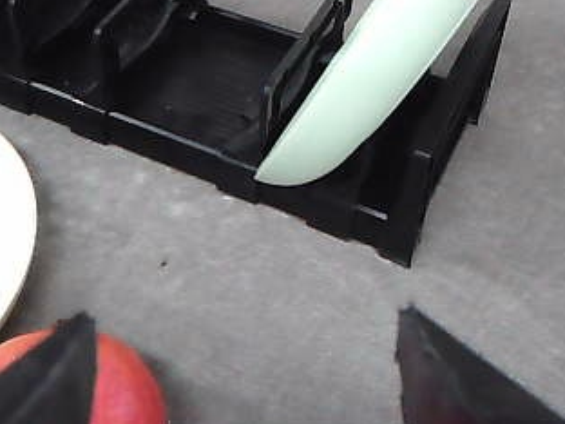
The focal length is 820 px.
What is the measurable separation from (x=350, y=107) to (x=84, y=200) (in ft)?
0.59

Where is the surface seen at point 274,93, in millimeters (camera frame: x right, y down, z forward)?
(-4, -56, 381)

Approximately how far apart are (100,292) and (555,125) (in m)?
0.26

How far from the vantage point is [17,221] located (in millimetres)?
390

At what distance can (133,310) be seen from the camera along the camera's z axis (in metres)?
0.38

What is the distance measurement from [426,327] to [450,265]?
0.28 meters

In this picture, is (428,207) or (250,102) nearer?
(428,207)

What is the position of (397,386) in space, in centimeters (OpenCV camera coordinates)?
(4.9, 7.4, 35.8)

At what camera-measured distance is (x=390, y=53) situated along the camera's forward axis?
281 mm

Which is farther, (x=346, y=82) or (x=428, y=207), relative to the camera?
(x=428, y=207)

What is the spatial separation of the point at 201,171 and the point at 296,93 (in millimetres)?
63

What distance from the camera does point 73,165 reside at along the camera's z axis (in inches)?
17.05

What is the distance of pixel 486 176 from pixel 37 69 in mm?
249

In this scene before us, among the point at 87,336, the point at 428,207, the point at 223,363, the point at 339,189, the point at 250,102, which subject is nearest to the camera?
the point at 87,336

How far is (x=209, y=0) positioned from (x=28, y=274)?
221mm

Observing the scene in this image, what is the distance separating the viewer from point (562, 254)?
40.0 centimetres

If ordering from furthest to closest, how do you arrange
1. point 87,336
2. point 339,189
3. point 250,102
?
point 250,102 → point 339,189 → point 87,336

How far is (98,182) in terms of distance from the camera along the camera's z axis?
42.6 centimetres

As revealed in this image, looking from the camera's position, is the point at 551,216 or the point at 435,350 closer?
the point at 435,350

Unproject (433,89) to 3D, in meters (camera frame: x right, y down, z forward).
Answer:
(0.072, -0.059, 0.392)

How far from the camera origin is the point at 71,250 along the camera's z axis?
0.40 m

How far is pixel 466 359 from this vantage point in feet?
0.36

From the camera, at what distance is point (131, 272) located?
39.2 centimetres
